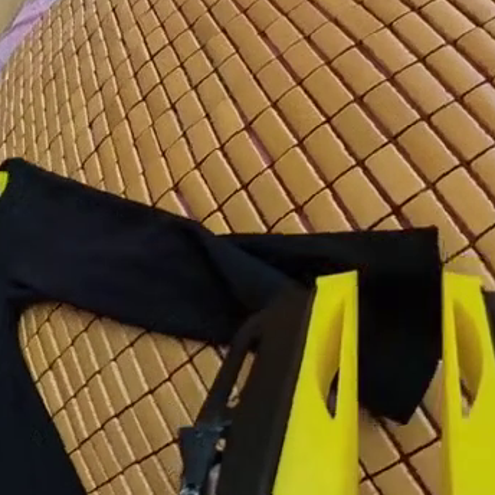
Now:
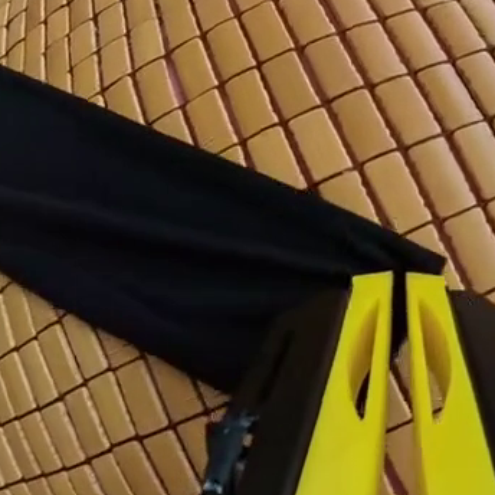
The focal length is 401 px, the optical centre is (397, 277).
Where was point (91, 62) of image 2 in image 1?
[180, 144]
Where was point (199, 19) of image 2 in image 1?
[267, 92]
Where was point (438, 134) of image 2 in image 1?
[491, 146]
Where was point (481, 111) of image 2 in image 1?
out of view
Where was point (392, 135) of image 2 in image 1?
[452, 156]
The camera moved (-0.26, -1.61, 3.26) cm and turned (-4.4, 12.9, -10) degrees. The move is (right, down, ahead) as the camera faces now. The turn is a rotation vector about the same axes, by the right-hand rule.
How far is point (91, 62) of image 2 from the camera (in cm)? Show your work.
In image 1: (180, 144)
Lens distortion: too large to triangulate
Estimated depth: about 21.9 cm
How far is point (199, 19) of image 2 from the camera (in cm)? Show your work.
In image 1: (267, 92)
Lens distortion: too large to triangulate
Estimated depth: about 22.1 cm
